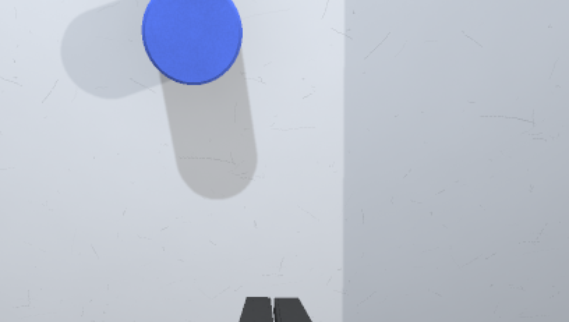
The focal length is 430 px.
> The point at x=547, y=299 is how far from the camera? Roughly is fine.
Approximately 30 cm.
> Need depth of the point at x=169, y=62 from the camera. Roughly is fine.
17 cm.
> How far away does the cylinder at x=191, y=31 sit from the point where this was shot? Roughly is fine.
Somewhere near 16 cm.
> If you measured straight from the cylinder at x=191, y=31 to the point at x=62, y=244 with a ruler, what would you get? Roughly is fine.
Roughly 14 cm.
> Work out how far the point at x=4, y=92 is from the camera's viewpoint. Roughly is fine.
19 cm, roughly.
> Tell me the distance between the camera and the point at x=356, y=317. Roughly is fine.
It's 28 cm away.
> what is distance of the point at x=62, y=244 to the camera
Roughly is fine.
It's roughly 22 cm from the lens.
